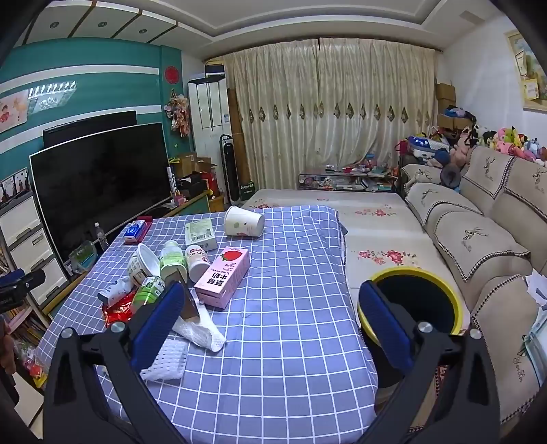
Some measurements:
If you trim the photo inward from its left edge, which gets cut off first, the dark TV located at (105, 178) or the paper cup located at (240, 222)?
The dark TV
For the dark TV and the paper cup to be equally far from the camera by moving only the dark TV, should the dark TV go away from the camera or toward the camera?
Toward the camera
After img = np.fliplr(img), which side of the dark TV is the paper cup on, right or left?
Left
